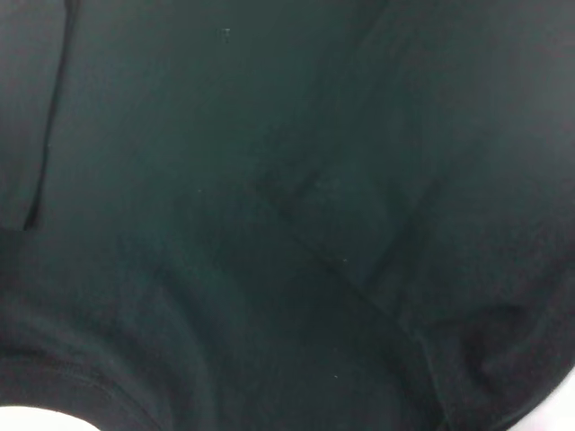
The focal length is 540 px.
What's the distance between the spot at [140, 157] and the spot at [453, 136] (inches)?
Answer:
7.3
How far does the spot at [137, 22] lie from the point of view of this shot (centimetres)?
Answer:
35.2
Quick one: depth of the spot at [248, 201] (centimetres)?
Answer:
28.0
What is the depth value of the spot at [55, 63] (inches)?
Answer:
15.5
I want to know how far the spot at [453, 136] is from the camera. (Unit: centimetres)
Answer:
22.7
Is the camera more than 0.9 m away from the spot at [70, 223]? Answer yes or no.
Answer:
No.
